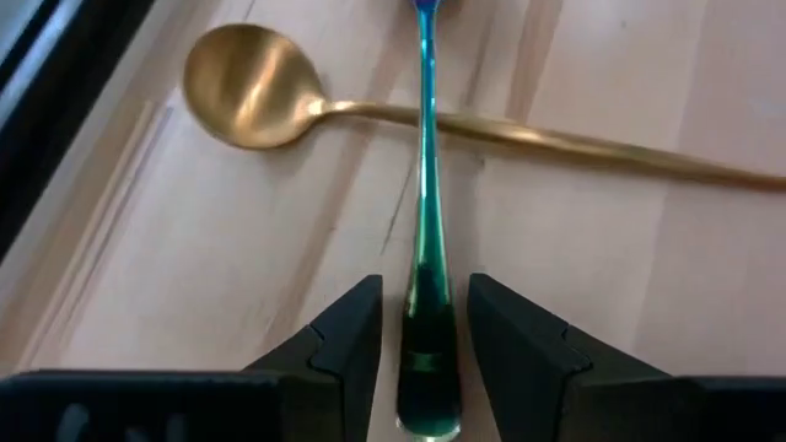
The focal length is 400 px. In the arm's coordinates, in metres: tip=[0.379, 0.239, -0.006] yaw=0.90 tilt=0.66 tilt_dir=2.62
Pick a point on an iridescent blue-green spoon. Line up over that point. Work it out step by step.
Iridescent blue-green spoon: at (425, 233)
Going straight down, the gripper lands at: (432, 294)
Gap right in the image ≈ -0.001 m
Gap up in the image ≈ 0.014 m
Image right, in the arm's axes = (cos(yaw), sin(yaw)) = (cos(0.90), sin(0.90)) = (0.622, 0.783)
Image up, in the arm's axes = (-sin(yaw), cos(yaw)) = (-0.783, 0.622)
Move = gap right × image right + gap up × image up = -0.001 × (0.622, 0.783) + 0.014 × (-0.783, 0.622) = (-0.012, 0.008) m
Target = tip + move = (0.379, 0.239) + (-0.012, 0.008) = (0.367, 0.247) m
Distance to move = √((-0.012)² + 0.008²) = 0.014 m
Already lined up (within 0.02 m)? 0.014 < 0.02, so yes
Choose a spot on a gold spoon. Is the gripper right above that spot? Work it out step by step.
Gold spoon: at (405, 117)
Going straight down, the gripper lands at: (432, 294)
Gap right in the image ≈ -0.007 m
Gap up in the image ≈ 0.053 m
Image right, in the arm's axes = (cos(yaw), sin(yaw)) = (cos(0.90), sin(0.90)) = (0.622, 0.783)
Image up, in the arm's axes = (-sin(yaw), cos(yaw)) = (-0.783, 0.622)
Move = gap right × image right + gap up × image up = -0.007 × (0.622, 0.783) + 0.053 × (-0.783, 0.622) = (-0.046, 0.027) m
Target = tip + move = (0.379, 0.239) + (-0.046, 0.027) = (0.333, 0.266) m
Distance to move = √((-0.046)² + 0.027²) = 0.053 m
Lined up (within 0.02 m)? 0.053 ≥ 0.02, so no
